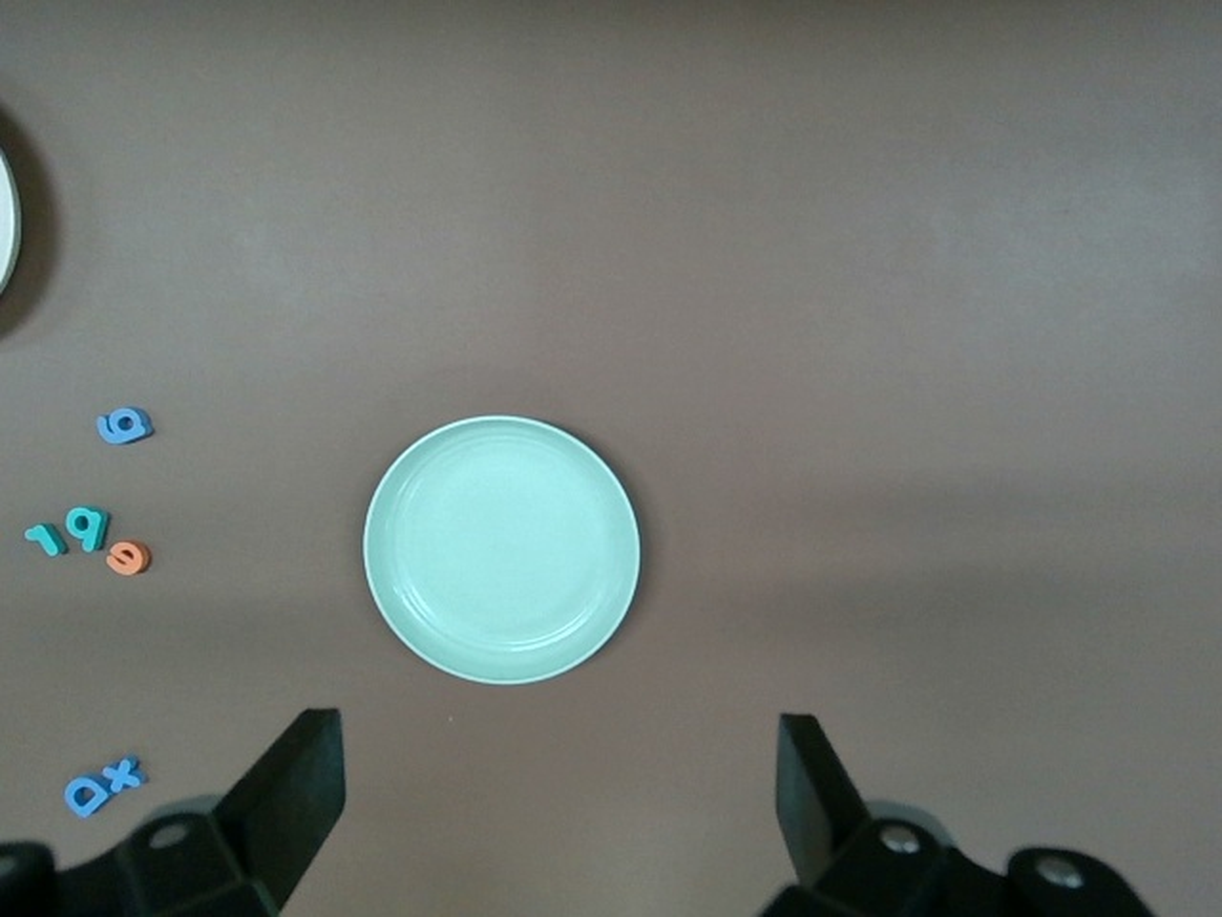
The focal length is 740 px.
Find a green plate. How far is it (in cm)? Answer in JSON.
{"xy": [501, 547], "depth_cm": 55.0}
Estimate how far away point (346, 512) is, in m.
0.554
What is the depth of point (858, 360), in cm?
53.2
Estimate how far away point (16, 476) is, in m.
0.552
